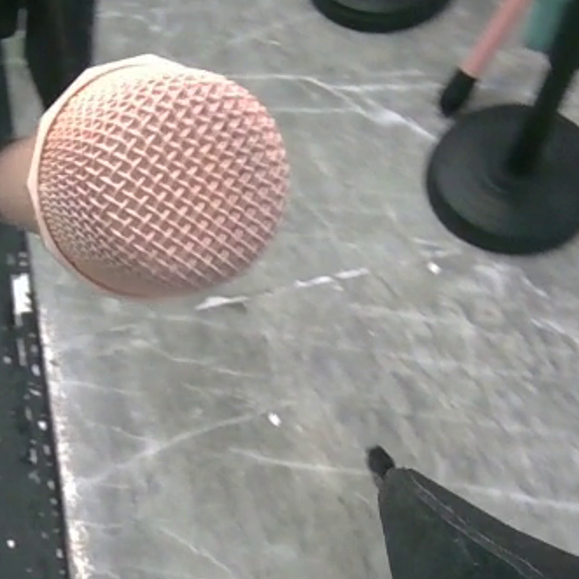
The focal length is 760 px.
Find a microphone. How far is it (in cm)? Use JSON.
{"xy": [144, 181], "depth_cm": 13.5}
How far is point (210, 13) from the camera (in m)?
0.579
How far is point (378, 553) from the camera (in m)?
0.421
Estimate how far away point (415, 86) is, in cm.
53.3
